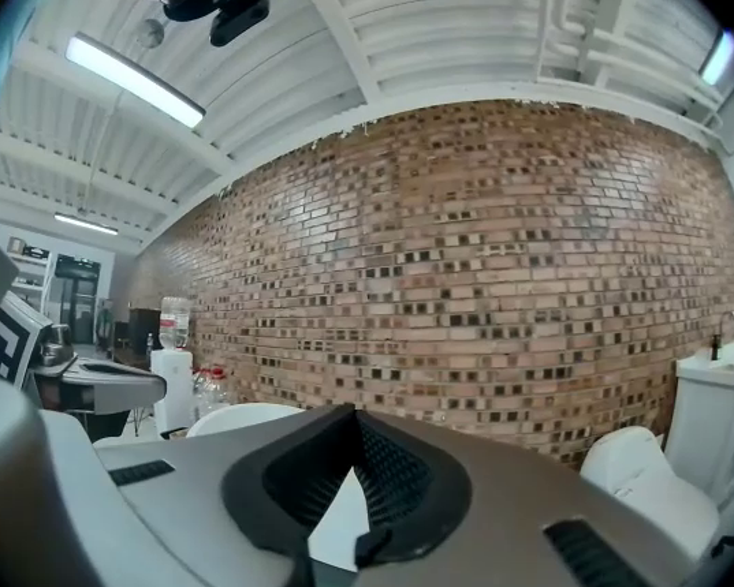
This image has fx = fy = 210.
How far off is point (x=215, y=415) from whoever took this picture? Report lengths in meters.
0.707 meters.

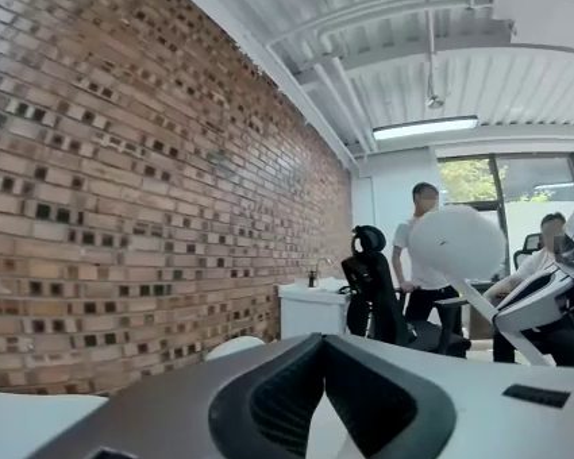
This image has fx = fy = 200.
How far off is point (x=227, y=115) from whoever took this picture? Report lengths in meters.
1.157 meters.

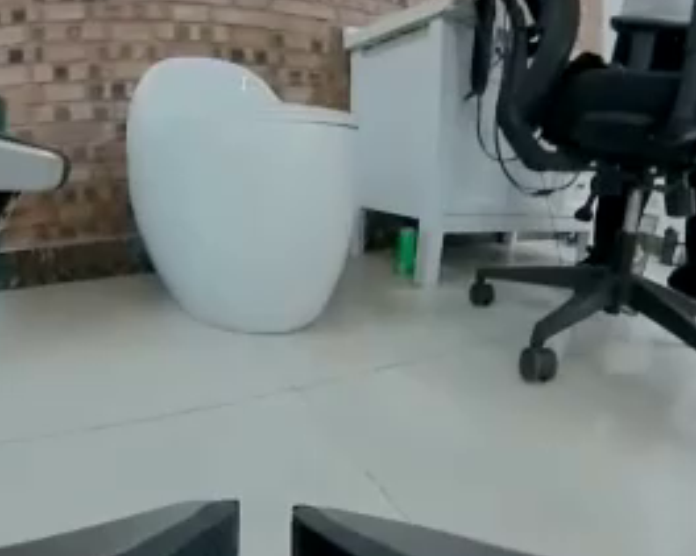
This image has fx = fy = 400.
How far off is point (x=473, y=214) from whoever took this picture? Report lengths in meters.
1.209 meters.

